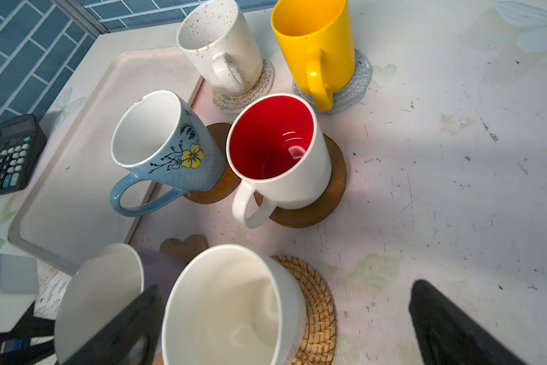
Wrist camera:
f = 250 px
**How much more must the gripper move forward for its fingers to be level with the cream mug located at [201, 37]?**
~33.0cm

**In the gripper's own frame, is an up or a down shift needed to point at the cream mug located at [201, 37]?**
Up

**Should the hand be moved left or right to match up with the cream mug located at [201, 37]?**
Left

